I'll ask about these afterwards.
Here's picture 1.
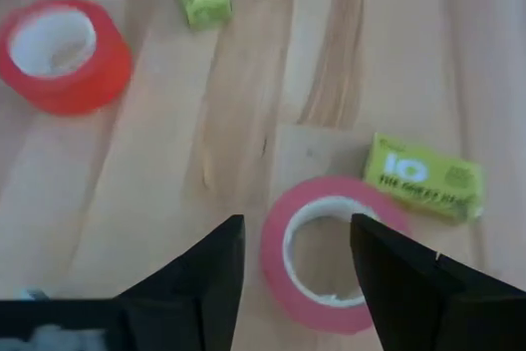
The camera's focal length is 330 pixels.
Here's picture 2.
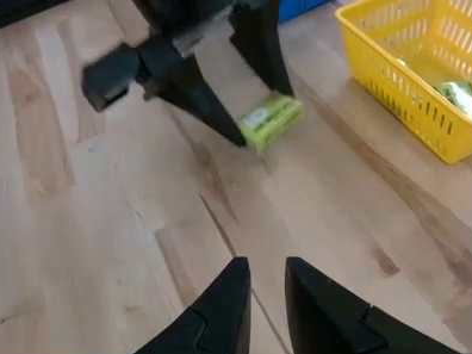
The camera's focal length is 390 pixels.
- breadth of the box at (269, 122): 2.7 cm
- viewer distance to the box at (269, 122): 29.5 cm
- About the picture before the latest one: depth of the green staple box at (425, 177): 14.8 cm
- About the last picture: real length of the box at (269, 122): 5.3 cm
